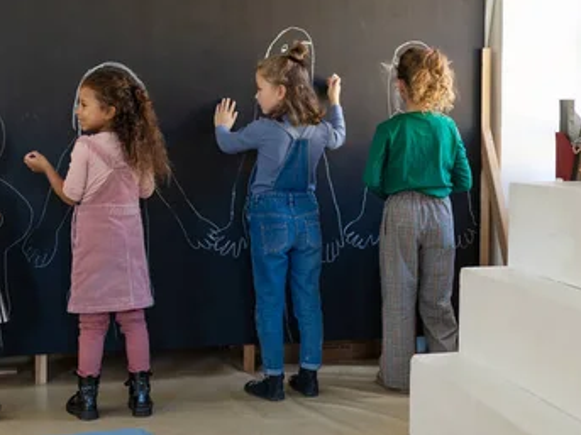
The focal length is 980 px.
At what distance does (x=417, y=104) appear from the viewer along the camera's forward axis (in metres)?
3.88

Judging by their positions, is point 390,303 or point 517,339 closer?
point 517,339

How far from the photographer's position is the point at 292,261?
154 inches

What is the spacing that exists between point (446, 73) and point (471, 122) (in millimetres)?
500

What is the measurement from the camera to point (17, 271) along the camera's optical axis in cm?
398

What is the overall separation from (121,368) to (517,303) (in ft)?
7.29

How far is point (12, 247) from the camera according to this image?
397cm

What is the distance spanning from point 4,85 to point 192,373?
1440 millimetres

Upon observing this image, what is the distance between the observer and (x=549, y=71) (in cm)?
441

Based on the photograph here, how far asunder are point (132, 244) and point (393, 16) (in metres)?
1.52

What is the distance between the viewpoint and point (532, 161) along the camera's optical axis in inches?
174

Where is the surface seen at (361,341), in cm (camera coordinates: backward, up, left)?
(-446, -56, -32)

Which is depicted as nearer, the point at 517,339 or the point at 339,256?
the point at 517,339

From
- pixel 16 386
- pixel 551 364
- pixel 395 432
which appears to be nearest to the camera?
pixel 551 364

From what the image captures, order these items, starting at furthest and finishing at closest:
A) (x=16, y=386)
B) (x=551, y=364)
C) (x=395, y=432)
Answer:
(x=16, y=386) > (x=395, y=432) > (x=551, y=364)

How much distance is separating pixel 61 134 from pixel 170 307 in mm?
838

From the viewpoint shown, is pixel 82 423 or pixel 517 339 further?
pixel 82 423

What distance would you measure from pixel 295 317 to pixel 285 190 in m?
0.60

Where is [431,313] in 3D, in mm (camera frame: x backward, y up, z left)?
(-4025, -396, -576)

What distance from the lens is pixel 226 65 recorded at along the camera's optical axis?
160 inches

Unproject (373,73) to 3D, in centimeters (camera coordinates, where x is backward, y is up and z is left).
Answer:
(-421, 62, -36)

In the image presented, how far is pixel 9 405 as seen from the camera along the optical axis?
3.79 meters

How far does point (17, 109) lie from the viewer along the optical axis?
3.91 m
